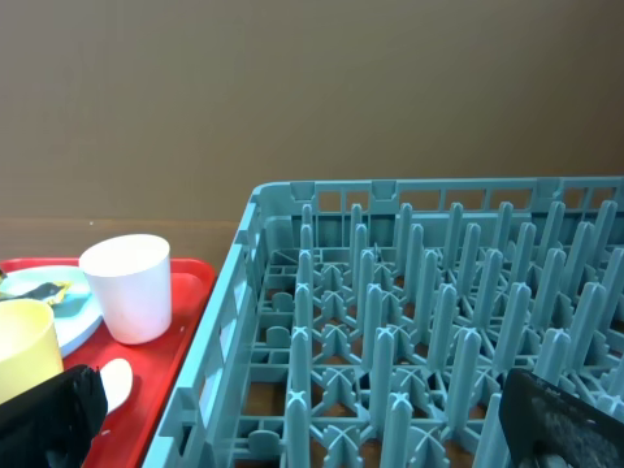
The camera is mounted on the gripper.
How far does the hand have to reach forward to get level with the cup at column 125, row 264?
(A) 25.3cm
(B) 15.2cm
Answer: A
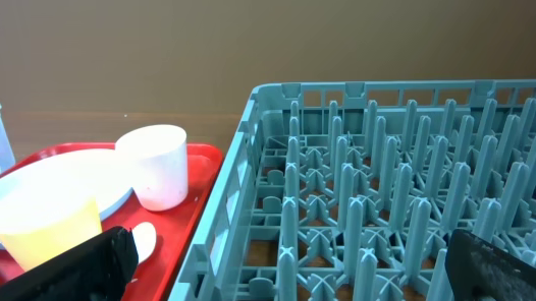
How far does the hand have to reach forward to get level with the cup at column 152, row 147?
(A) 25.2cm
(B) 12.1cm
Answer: A
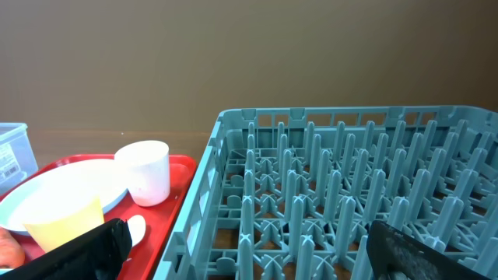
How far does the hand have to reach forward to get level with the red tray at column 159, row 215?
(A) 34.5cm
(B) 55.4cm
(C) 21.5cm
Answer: C
